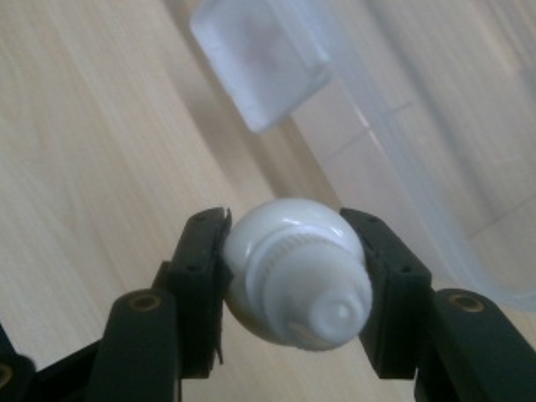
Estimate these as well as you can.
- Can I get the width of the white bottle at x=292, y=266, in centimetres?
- ~2.7 cm.
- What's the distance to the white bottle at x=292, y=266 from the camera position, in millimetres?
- ~73 mm.
